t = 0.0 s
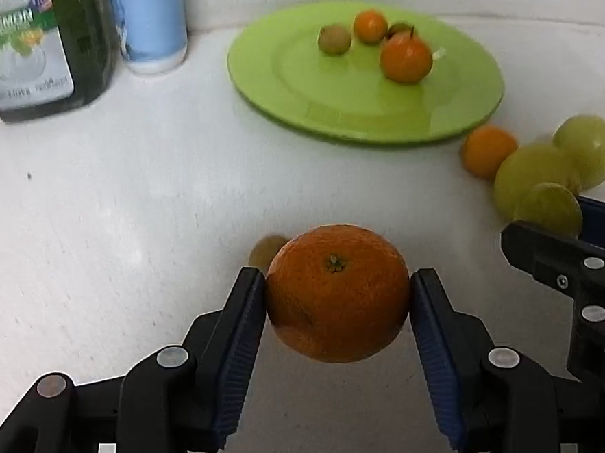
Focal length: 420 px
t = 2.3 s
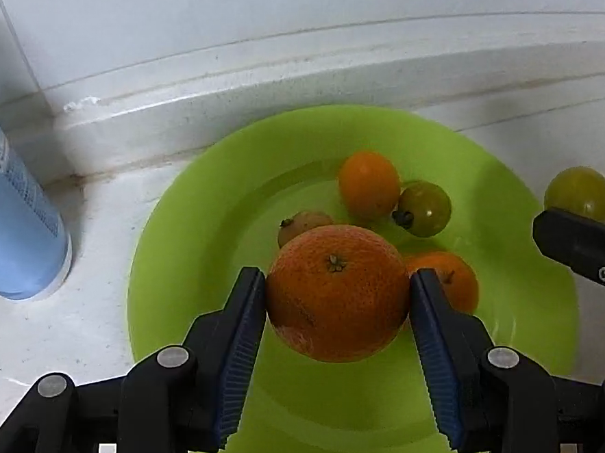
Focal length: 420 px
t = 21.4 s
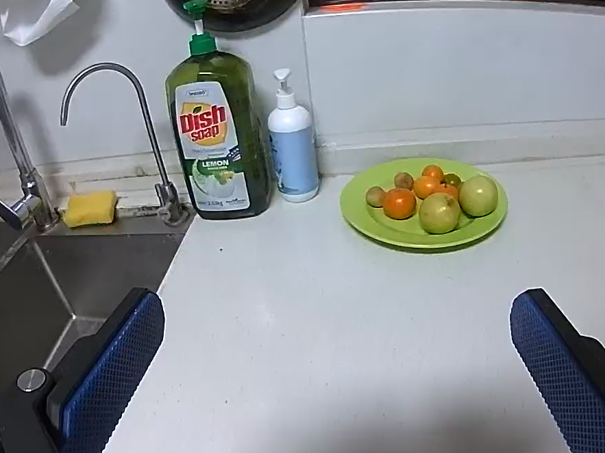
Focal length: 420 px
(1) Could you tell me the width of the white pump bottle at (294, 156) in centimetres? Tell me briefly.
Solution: The width across the white pump bottle at (294, 156) works out to 6.1cm.
